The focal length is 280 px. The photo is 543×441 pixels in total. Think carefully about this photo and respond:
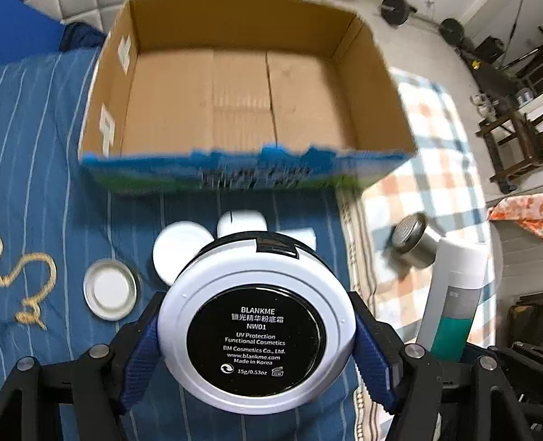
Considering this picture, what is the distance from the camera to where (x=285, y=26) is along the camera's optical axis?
332mm

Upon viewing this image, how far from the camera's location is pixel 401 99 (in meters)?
0.271

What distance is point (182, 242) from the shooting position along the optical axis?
10.44 inches

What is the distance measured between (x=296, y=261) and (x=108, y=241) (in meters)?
0.262

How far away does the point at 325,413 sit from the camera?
27.8cm

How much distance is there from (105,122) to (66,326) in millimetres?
233

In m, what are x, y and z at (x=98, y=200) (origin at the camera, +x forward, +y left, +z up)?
(0.276, 0.200, 0.023)

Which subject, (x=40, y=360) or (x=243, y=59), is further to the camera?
(x=243, y=59)

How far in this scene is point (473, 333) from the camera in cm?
36.0

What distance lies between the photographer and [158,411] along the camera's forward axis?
0.781 ft

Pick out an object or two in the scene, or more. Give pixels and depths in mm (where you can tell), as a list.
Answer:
- white jar (181, 250): 263 mm
- bottle (455, 298)
- steel shaker (416, 246): 304 mm
- open cardboard box (244, 95): 348 mm
- tin lid (111, 289): 248 mm

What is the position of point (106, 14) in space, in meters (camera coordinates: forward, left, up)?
(0.568, 0.503, 0.648)

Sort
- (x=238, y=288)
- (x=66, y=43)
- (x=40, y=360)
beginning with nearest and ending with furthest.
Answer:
(x=238, y=288)
(x=40, y=360)
(x=66, y=43)

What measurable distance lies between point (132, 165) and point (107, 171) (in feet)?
0.096

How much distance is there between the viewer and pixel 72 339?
233 mm

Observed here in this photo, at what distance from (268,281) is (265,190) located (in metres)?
0.240

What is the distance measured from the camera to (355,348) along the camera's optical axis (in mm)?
97

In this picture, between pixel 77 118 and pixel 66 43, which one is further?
pixel 66 43
